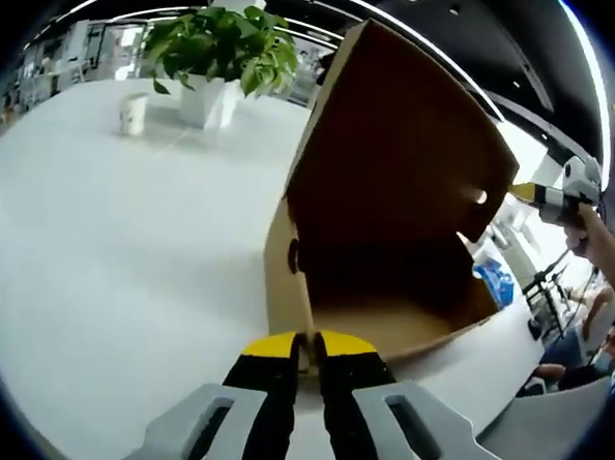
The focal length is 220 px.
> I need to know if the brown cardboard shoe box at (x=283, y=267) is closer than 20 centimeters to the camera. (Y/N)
Y
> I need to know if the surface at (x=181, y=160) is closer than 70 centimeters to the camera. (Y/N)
Y
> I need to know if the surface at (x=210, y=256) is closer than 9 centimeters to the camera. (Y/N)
N
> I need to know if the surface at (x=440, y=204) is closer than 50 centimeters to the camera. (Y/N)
Y
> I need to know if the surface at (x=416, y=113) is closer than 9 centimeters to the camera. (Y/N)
N
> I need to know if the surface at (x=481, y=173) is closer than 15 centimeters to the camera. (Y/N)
N
